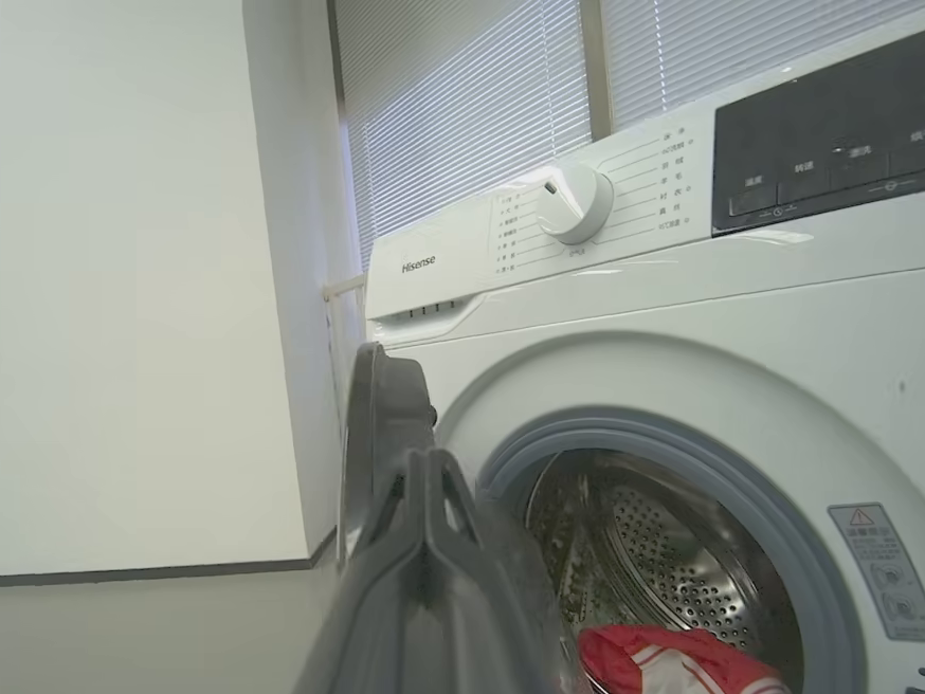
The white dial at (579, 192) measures 55 millimetres across.
